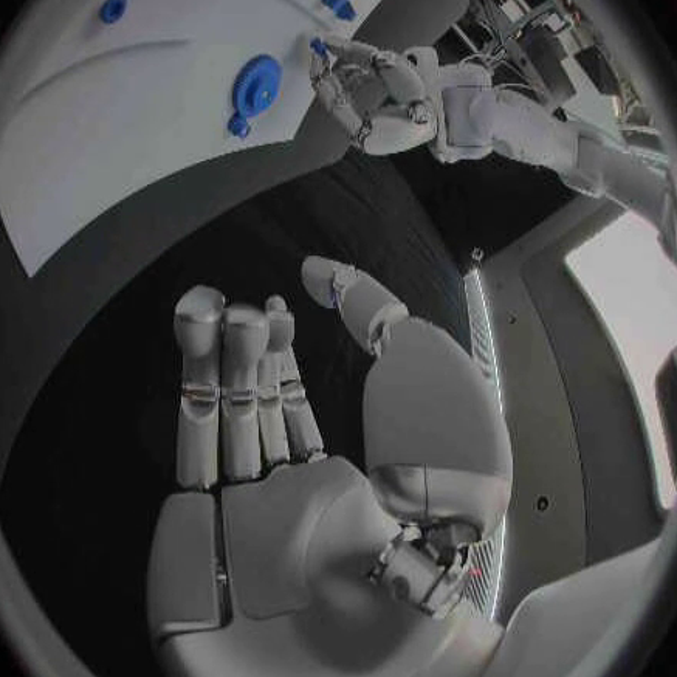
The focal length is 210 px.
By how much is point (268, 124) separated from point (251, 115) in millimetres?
77

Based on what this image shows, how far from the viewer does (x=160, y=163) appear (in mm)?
125

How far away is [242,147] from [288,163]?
0.687ft

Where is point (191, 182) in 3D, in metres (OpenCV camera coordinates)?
(-0.183, -0.159, 0.193)

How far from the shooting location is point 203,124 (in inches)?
5.49

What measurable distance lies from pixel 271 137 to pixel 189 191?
0.148m

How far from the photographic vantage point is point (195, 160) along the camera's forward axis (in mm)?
167

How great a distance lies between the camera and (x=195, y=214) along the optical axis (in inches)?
9.74

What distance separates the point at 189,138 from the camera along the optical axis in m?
0.137

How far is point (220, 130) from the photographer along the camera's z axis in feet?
0.544

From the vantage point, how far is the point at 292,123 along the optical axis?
0.272 m

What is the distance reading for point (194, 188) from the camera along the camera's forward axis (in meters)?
0.206

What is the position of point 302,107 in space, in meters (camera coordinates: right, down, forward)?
(-0.054, -0.303, 0.258)

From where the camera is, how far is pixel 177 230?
8.99 inches

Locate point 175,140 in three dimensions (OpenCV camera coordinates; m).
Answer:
(-0.150, -0.150, 0.124)
